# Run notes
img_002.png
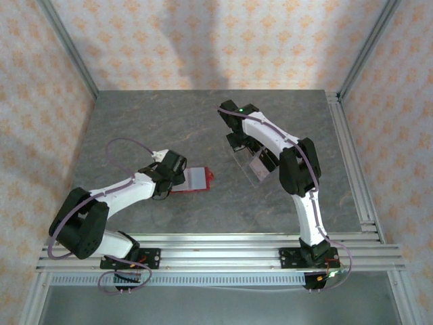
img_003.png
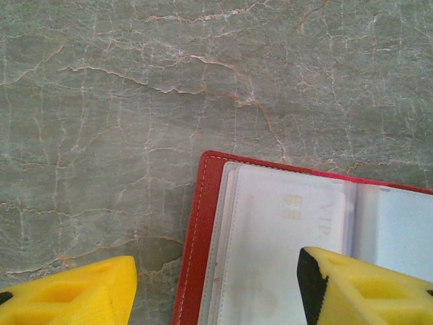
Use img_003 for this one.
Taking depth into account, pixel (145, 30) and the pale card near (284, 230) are 0.130 meters apart.
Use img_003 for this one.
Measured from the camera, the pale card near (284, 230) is 0.128 meters away.
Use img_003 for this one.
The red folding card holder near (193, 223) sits 0.130 meters from the camera.
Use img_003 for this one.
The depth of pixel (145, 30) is 0.147 meters.
